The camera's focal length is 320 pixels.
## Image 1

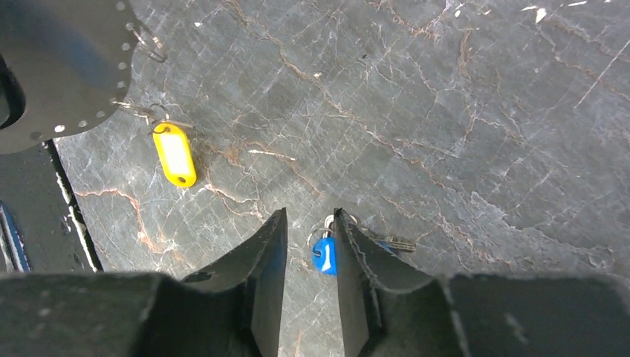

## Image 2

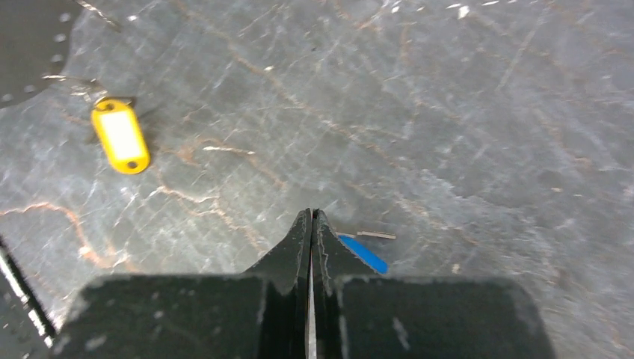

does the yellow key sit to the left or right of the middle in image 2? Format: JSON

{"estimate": "left"}

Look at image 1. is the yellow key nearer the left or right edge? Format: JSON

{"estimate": "left"}

